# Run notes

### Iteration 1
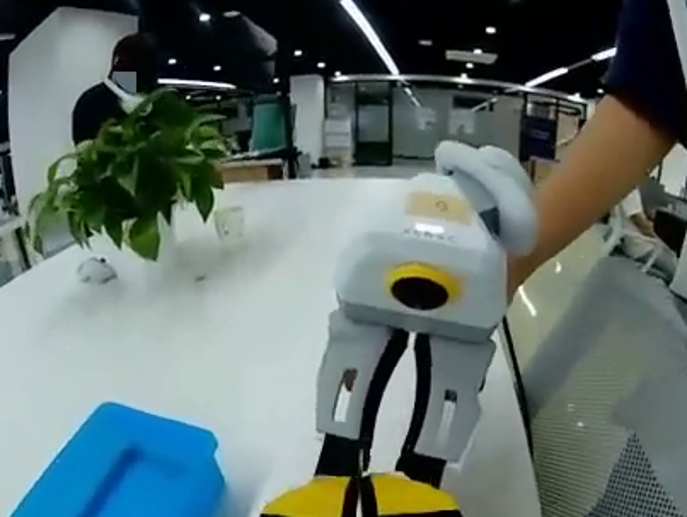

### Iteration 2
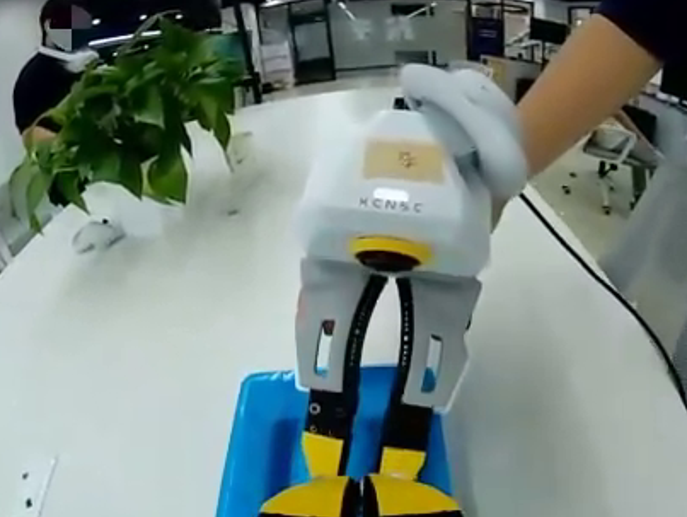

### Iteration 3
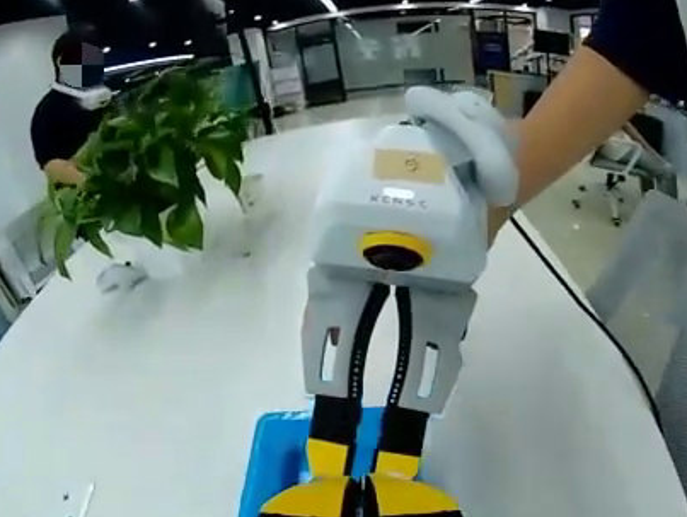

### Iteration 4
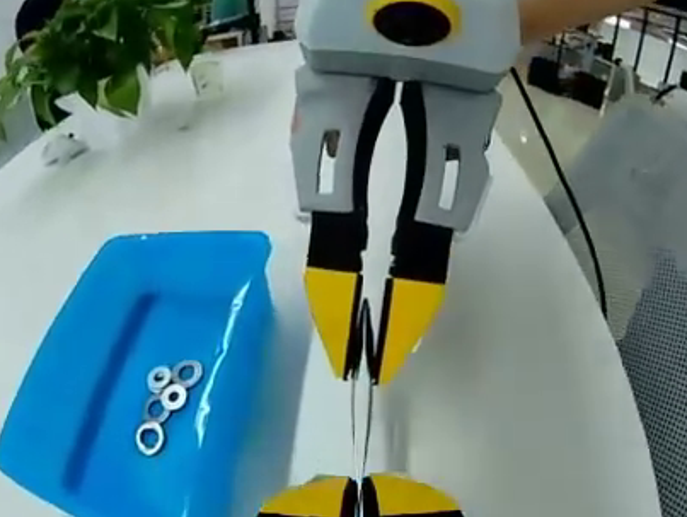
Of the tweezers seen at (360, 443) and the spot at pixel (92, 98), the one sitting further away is the spot at pixel (92, 98).
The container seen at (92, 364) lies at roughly 18 cm from the camera.
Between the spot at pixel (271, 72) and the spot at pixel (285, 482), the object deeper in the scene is the spot at pixel (271, 72).
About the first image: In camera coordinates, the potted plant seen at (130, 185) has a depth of 43 cm.
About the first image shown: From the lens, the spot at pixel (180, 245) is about 81 cm away.
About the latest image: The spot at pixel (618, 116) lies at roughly 26 cm from the camera.
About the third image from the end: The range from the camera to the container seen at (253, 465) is 19 cm.
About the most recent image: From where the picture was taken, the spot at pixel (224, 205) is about 33 cm away.
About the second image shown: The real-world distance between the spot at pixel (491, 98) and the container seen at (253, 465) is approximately 23 cm.
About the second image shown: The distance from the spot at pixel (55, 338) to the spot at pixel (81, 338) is 6 cm.
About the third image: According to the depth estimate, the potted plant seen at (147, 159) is 42 cm from the camera.
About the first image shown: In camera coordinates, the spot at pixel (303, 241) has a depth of 79 cm.
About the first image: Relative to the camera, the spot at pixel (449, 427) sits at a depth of 15 cm.
